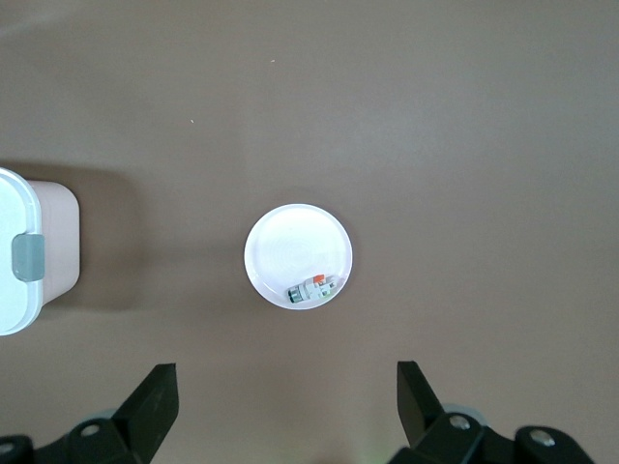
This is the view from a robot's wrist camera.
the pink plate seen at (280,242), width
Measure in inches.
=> 7.3 inches
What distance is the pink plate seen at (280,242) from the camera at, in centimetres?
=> 65.3 centimetres
